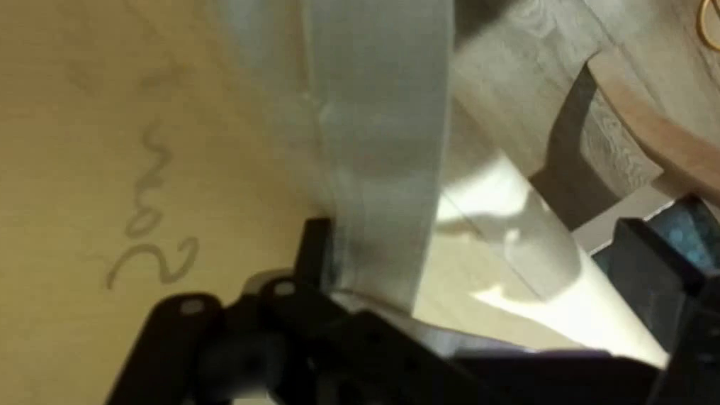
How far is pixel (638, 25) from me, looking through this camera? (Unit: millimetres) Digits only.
927
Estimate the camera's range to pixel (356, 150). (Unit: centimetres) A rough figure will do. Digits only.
16
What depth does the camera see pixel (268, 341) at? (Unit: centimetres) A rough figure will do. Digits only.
11
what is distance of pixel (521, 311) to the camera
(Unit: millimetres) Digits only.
236
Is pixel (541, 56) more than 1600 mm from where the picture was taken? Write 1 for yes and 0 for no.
0
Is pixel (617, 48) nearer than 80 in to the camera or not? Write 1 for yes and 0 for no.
1
